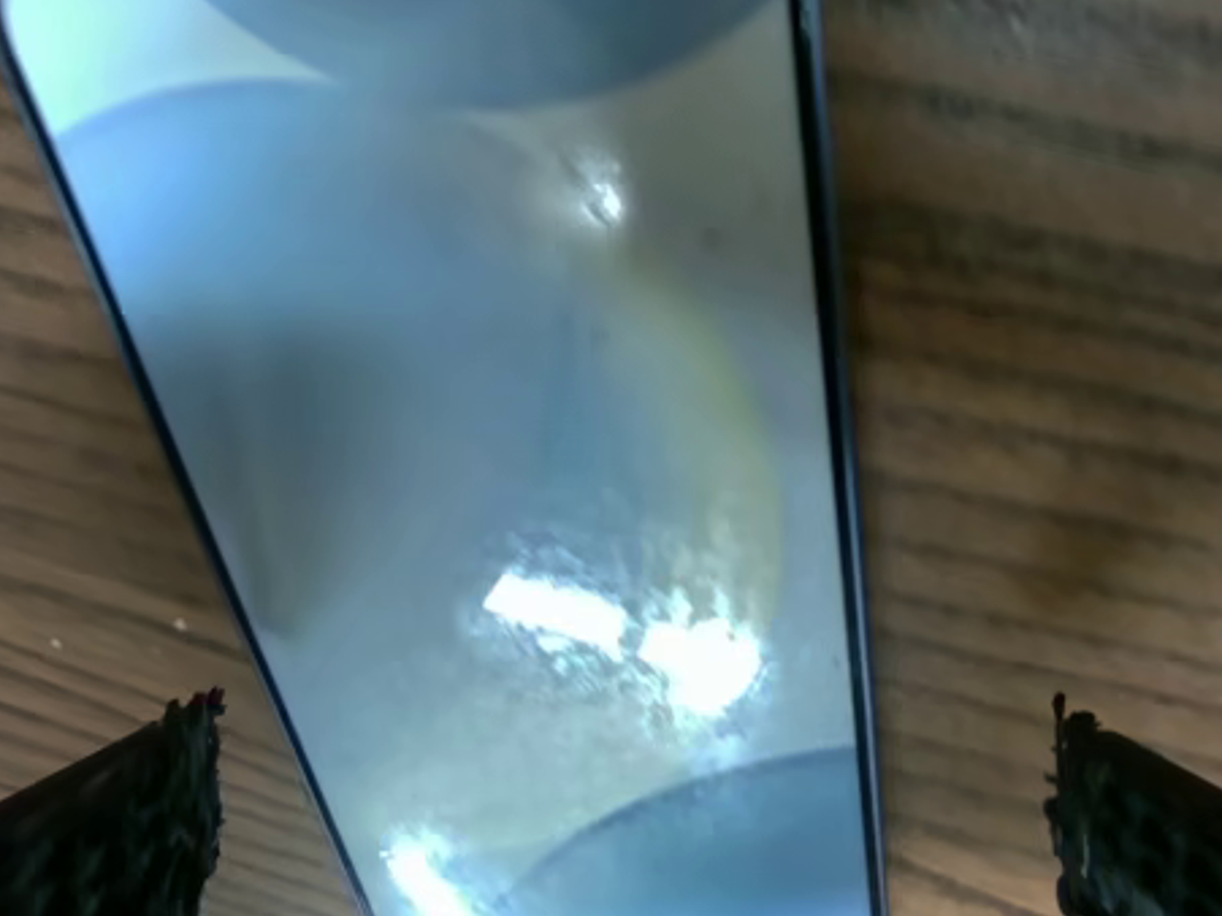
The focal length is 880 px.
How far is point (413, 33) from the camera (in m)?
0.079
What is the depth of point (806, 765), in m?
0.111
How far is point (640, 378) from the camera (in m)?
0.092
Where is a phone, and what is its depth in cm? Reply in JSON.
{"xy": [445, 185], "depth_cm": 8.5}
